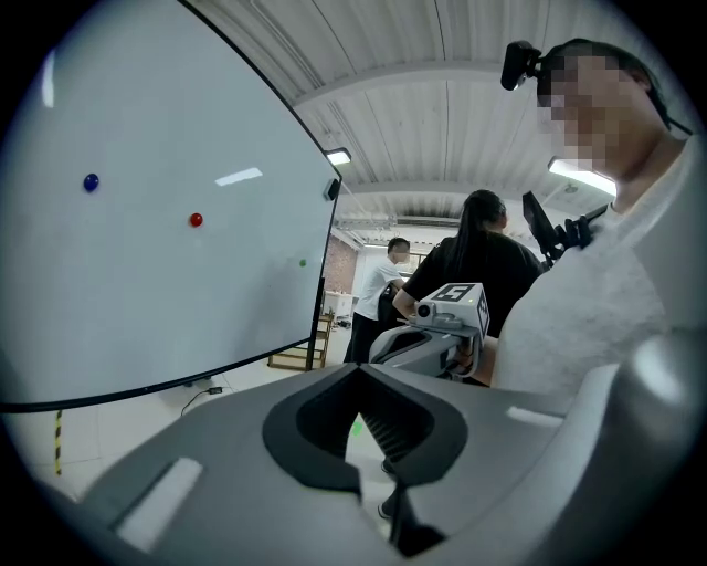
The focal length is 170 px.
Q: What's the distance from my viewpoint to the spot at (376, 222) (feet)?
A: 12.3 feet
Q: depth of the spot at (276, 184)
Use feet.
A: 1.6 feet
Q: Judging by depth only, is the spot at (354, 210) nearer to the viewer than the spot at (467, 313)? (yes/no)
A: No
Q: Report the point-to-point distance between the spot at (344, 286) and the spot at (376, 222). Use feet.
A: 6.0 feet
